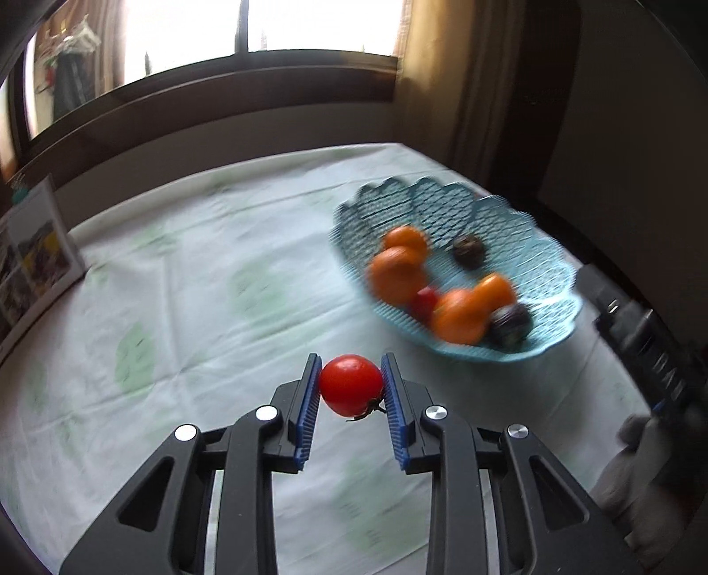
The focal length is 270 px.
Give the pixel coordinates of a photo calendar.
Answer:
(33,261)

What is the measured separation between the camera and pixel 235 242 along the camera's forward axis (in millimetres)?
262

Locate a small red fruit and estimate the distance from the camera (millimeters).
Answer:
(424,301), 189 millimeters

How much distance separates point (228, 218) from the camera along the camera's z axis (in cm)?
29.0

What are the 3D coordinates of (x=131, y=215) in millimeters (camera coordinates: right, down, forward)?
(-312, -109, 282)

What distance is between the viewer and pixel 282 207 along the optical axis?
0.311m

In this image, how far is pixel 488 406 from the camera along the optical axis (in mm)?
163

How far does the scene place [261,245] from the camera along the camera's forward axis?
261mm

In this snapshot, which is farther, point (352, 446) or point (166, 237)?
point (166, 237)

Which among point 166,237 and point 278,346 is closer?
point 278,346

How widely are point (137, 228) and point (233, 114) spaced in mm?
424

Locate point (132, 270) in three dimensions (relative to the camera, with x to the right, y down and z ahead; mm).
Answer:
(-239, -24, 225)

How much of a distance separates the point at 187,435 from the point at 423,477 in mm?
134

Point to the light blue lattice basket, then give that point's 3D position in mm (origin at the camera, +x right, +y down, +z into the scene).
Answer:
(522,230), at (182, -66, 242)

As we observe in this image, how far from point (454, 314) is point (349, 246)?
9.1 cm

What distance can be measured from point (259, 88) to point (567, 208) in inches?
97.03

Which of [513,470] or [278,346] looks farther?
[278,346]

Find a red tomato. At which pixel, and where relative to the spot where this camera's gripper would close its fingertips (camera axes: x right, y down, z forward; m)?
[351,384], offset (0.000, 0.000, -0.032)

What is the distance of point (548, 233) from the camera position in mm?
1650

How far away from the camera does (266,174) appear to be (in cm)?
36.9

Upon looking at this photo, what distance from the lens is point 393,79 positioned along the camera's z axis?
65.6 cm
